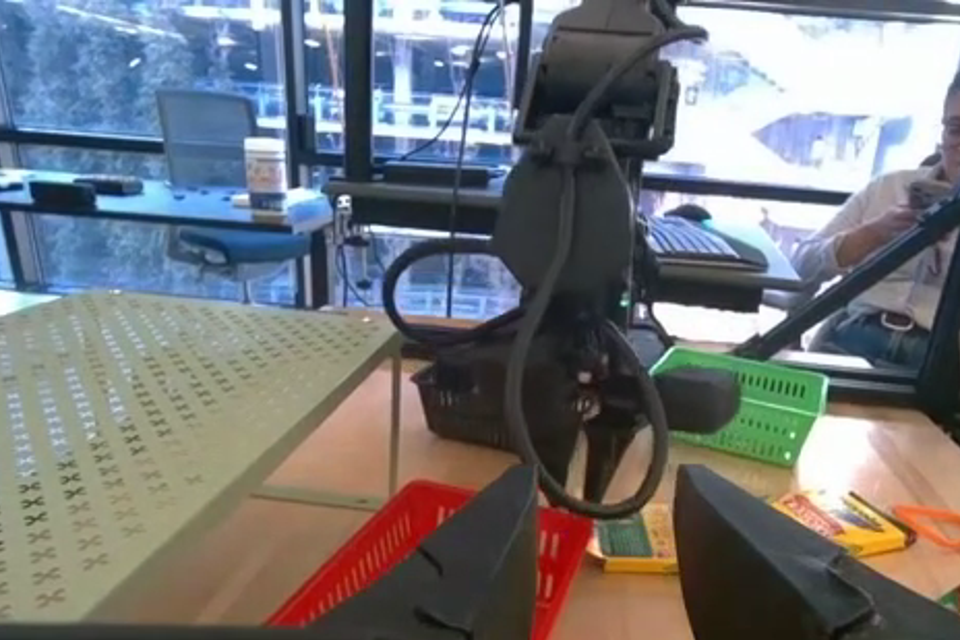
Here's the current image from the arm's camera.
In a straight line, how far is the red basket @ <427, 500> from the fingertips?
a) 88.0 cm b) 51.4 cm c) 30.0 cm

c

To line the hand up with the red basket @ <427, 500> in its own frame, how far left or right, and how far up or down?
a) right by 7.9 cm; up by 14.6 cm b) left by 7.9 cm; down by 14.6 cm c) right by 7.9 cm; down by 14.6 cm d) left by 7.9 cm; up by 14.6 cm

b

